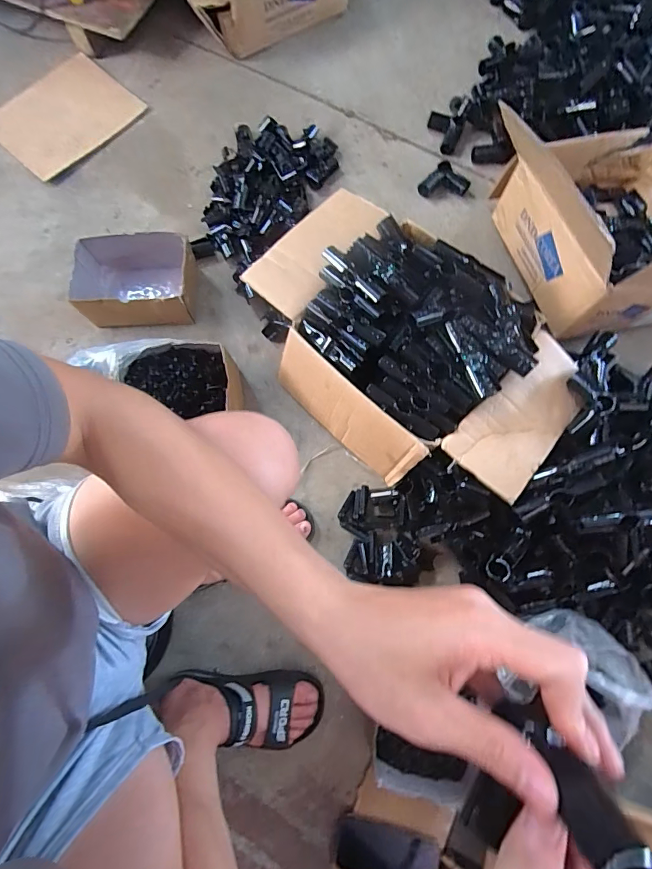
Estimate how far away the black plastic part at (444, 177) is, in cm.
91.4
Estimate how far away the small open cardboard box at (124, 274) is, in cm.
82.1
